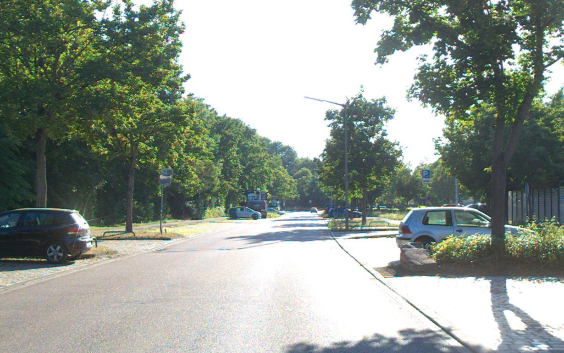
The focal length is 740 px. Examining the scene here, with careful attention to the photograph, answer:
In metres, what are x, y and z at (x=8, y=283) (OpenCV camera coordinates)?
(-5.99, 2.23, 16.19)

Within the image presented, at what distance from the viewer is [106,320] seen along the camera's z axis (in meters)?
10.3

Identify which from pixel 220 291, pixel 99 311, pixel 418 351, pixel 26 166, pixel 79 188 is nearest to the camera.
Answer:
pixel 418 351

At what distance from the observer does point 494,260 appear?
1682 centimetres

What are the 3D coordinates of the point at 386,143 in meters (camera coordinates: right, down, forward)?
(8.11, -2.40, 57.67)

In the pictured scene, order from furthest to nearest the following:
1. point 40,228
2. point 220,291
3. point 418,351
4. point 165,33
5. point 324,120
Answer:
point 324,120 > point 165,33 > point 40,228 > point 220,291 > point 418,351

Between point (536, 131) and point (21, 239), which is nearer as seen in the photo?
point (21, 239)

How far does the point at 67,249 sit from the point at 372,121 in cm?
4101

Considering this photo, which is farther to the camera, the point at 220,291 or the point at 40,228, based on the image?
the point at 40,228

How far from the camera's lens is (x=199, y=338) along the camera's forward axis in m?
8.78

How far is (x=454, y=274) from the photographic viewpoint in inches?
650

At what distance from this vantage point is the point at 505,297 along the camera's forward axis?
12.9 meters

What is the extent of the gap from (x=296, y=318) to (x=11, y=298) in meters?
6.13

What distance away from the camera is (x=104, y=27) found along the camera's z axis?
75.4ft

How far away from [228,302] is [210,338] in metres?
3.35

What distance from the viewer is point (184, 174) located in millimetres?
71015

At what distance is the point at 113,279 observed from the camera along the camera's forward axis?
17.0m

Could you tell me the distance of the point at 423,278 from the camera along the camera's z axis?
16211 millimetres

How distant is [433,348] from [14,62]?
2279cm

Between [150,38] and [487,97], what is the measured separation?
37.0ft

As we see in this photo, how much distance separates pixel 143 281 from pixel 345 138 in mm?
33967

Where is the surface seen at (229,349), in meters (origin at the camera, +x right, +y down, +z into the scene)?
(-0.58, 1.81, 8.09)

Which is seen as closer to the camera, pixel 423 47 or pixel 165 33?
pixel 423 47
